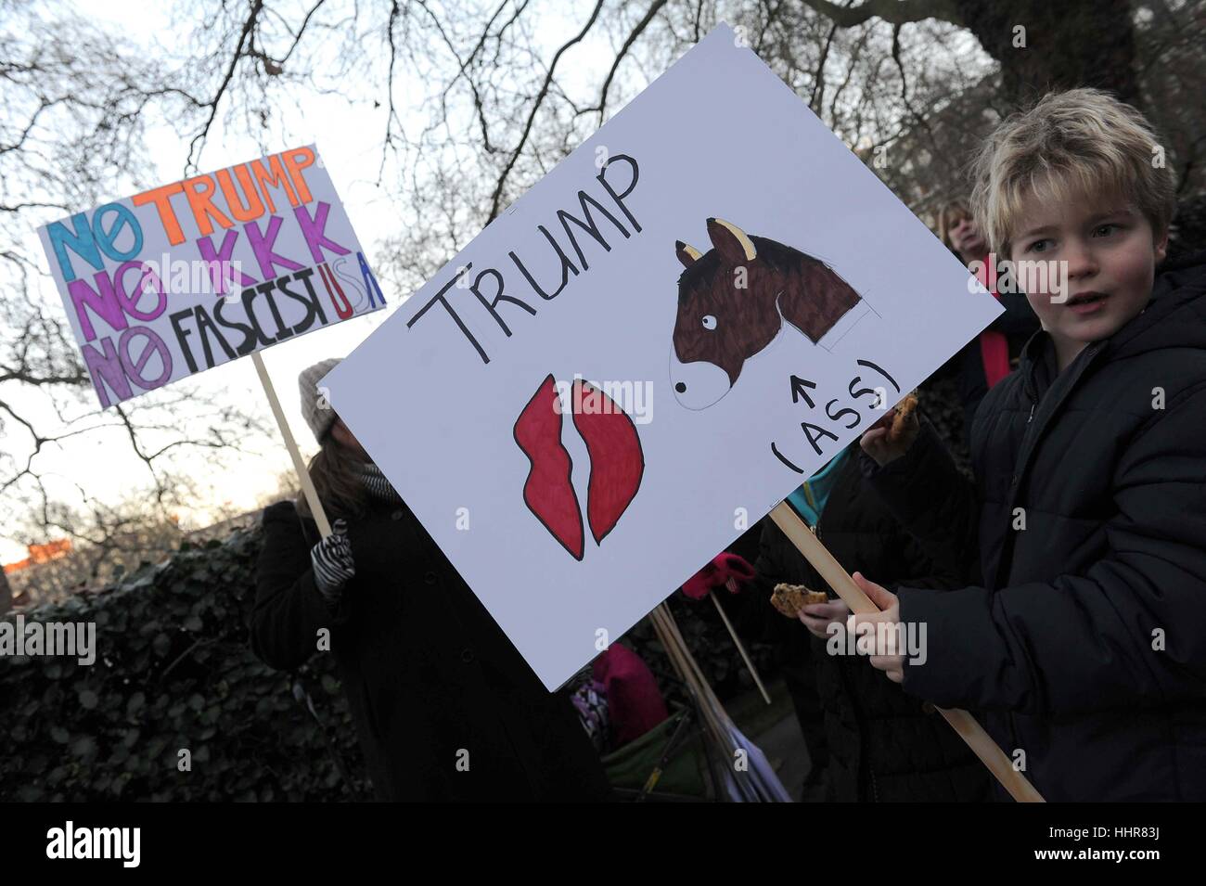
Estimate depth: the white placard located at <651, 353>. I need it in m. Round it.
around 1.42 meters
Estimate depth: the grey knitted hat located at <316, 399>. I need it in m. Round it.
around 1.94 meters
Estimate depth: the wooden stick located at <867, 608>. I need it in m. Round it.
around 1.36 meters
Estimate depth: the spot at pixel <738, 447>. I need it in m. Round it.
around 1.38 meters
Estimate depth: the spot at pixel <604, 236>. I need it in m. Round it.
around 1.45 meters
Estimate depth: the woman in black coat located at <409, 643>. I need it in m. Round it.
around 1.89 meters
